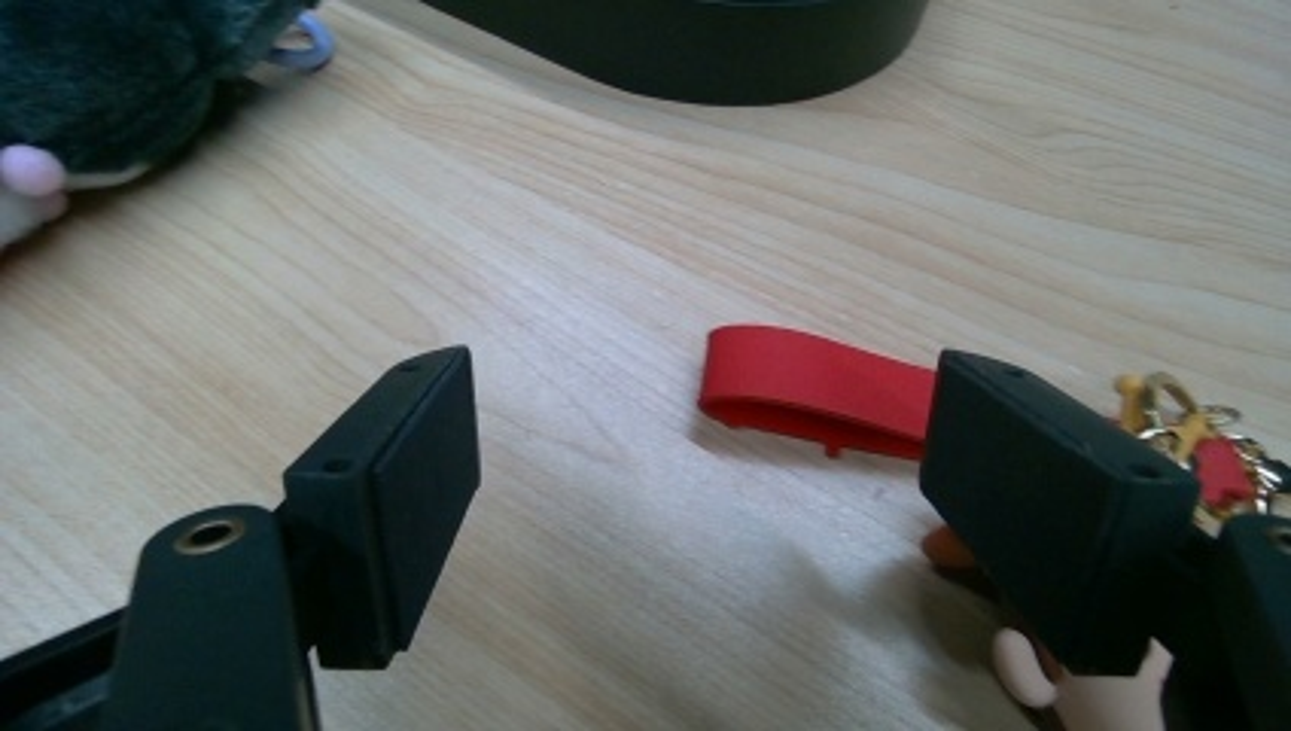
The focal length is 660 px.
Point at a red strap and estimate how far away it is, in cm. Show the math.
Location: (799, 388)
Edges: (803, 438), (831, 341)
Size in pixels = √((831 − 803)² + (438 − 341)²) = 101 px
True size ≈ 2.1 cm
Depth = focal length × true size ÷ size in pixels = 660 × 2.1 ÷ 101 = 13.7 cm
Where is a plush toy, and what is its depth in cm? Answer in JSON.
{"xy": [114, 65], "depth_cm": 13.9}
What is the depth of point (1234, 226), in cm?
17.7
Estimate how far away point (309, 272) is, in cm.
15.0
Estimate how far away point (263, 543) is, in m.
0.061
